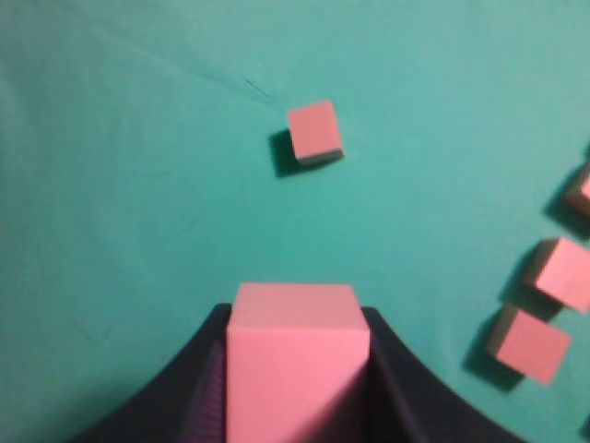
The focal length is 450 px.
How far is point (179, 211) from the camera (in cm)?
32.7
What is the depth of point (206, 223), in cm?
32.2
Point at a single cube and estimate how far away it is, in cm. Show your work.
Pixel: (314, 132)
Edges: (309, 105), (320, 160)
Size in the image = √((320 − 309)² + (160 − 105)²) = 56 px
Real size ≈ 3.6 cm
Depth = focal length × real size ÷ size in the image = 450 × 3.6 ÷ 56 = 28.9 cm
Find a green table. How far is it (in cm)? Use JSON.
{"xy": [120, 185], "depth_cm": 33.6}
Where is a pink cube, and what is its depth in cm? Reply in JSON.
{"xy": [293, 355], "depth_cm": 9.7}
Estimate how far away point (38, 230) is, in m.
0.342
